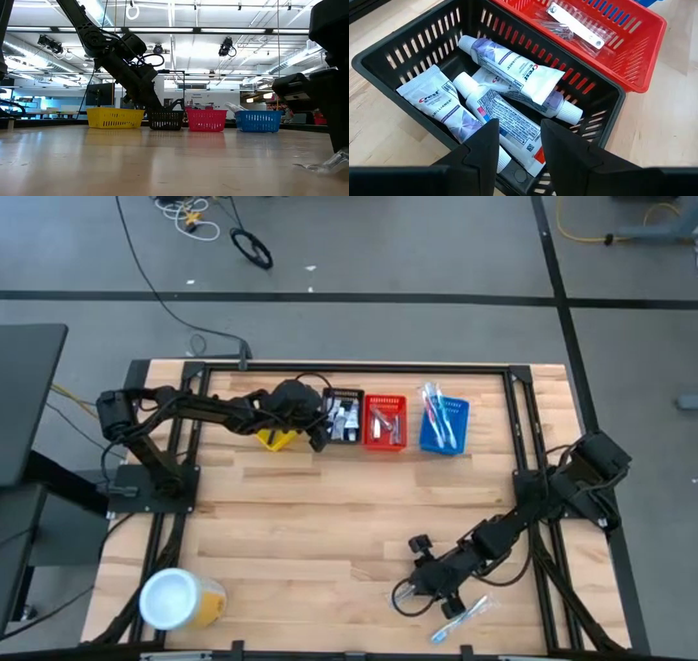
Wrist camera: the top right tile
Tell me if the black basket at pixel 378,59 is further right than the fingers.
nope
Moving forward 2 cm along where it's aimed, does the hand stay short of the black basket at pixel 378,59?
yep
